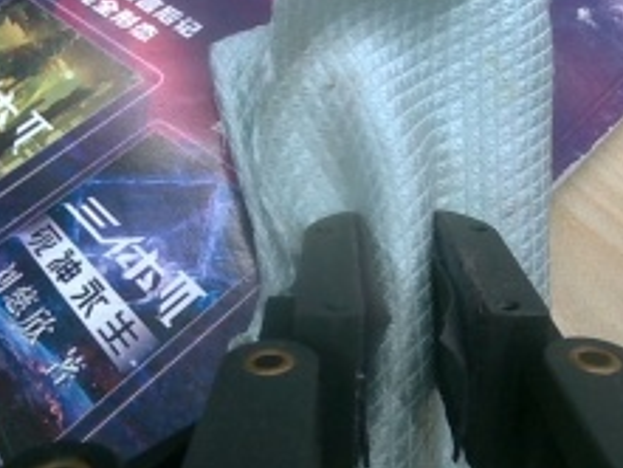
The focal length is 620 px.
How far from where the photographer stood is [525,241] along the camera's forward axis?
0.099 metres

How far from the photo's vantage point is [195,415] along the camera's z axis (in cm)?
10.8

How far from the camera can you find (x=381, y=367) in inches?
3.44

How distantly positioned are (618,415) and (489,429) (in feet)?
0.061

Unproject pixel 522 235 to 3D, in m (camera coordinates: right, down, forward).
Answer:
(0.035, 0.000, 0.099)

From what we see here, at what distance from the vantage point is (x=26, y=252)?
0.116 meters

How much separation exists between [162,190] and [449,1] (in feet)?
0.212

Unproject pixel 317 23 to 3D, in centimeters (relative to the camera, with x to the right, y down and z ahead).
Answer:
(0.1, -3.6, 10.4)

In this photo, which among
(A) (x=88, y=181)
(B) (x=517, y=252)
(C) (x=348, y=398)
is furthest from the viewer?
(A) (x=88, y=181)

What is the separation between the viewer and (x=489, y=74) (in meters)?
0.105

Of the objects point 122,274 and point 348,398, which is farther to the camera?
point 122,274

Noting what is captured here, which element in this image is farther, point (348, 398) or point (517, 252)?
point (517, 252)

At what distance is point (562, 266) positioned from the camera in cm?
12.8

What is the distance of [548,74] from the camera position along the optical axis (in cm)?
10.7

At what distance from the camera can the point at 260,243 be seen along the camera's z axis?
10.7 cm

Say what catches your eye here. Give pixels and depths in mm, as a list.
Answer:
- pale blue-white cloth (404, 97): 100 mm

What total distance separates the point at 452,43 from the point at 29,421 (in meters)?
0.097

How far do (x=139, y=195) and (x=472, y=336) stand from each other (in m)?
0.074
